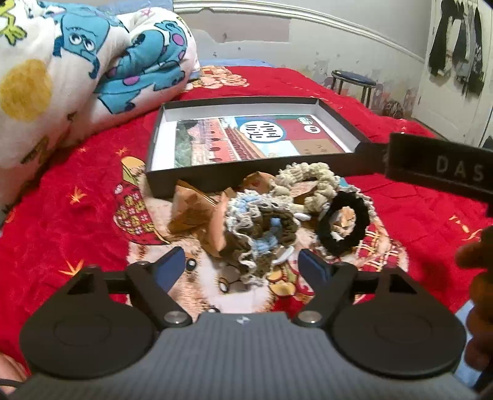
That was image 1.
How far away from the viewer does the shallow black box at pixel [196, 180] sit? About 0.256 m
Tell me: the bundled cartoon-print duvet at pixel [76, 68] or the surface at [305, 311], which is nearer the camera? The surface at [305, 311]
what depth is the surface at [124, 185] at About 0.270 m
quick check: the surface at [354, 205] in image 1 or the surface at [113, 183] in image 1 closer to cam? The surface at [354, 205] in image 1
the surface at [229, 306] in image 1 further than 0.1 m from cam Yes
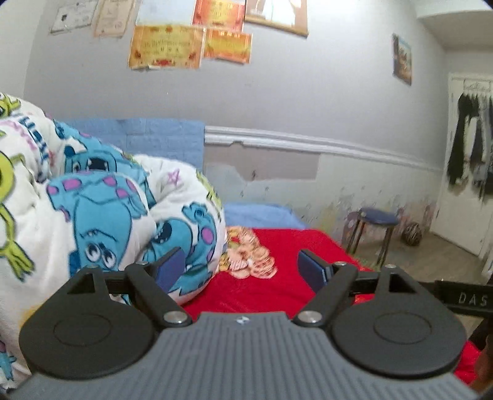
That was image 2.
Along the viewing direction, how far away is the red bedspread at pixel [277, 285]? About 0.552 m
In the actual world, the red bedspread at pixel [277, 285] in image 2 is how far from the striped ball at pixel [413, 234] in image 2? About 2.036 m
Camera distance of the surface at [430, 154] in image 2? About 1.837 m
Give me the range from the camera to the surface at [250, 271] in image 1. About 0.179 m
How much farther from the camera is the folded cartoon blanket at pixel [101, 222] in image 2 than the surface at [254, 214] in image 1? 0.130 m
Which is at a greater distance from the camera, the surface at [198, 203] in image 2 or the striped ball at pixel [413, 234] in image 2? The striped ball at pixel [413, 234] in image 2
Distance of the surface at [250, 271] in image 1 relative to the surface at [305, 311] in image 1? About 0.121 m
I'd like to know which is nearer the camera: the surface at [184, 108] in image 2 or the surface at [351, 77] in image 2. The surface at [184, 108] in image 2
